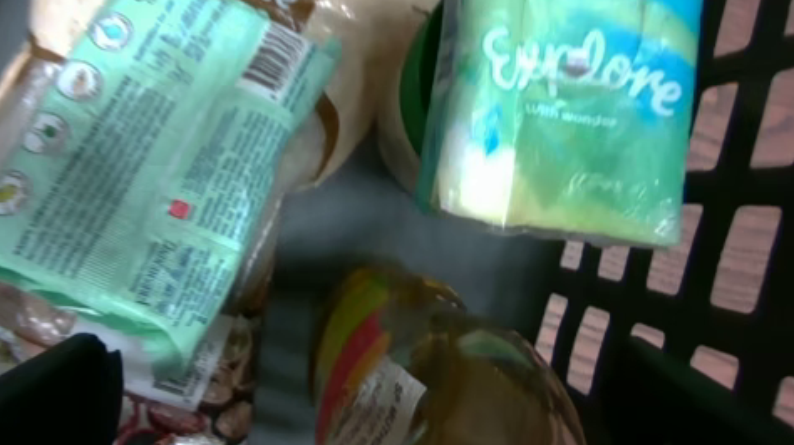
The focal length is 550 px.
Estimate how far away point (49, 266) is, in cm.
14.7
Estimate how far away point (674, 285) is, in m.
0.147
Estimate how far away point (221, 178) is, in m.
0.169
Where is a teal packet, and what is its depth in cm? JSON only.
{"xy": [109, 225], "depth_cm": 15.5}
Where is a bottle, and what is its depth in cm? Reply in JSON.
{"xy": [439, 395], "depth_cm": 9.4}
